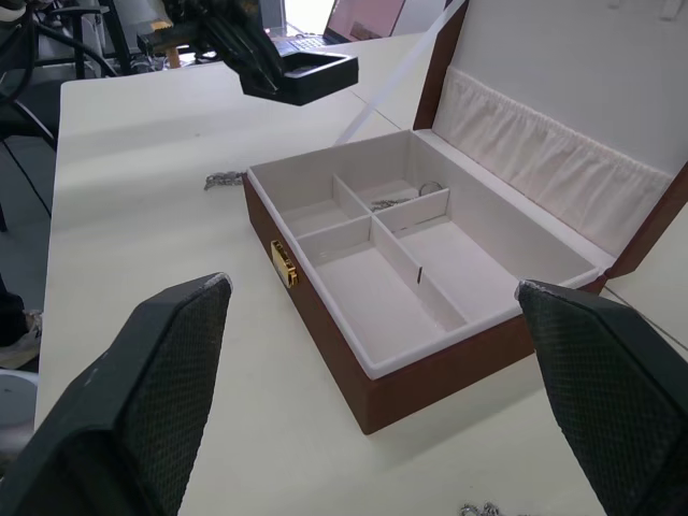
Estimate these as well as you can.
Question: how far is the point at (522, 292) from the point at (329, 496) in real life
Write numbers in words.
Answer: Sixteen centimetres.

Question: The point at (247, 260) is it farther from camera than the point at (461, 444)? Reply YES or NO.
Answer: YES.

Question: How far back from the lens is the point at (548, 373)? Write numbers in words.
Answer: Nine centimetres.

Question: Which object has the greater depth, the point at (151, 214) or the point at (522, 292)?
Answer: The point at (151, 214).

